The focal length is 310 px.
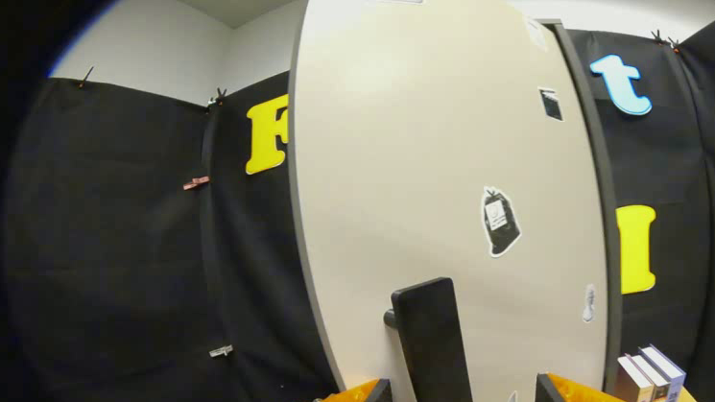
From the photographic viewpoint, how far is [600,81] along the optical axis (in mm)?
727

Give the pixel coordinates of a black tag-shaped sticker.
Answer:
(499, 221)

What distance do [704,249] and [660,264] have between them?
0.652 feet

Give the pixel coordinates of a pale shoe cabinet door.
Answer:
[434, 208]

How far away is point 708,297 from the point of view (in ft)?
1.576

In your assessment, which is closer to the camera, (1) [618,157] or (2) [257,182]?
(1) [618,157]

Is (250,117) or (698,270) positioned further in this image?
(250,117)

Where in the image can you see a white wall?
(146, 45)

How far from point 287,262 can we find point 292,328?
23.8 centimetres

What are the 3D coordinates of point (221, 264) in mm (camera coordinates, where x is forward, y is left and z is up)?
(1005, 487, -219)

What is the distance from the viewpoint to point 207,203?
3.477ft

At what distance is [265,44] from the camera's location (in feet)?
3.828

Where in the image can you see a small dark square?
(550, 104)

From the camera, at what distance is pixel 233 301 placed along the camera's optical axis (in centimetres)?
97.3

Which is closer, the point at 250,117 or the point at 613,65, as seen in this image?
the point at 613,65

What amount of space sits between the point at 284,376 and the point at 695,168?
1.609 metres

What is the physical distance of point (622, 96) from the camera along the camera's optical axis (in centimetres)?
69.0

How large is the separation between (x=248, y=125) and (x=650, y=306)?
60.63 inches

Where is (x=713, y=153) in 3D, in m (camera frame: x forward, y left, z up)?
(0.499, -1.067, 0.264)

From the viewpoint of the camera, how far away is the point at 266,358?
92.1 centimetres

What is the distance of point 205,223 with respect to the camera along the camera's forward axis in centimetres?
104.3
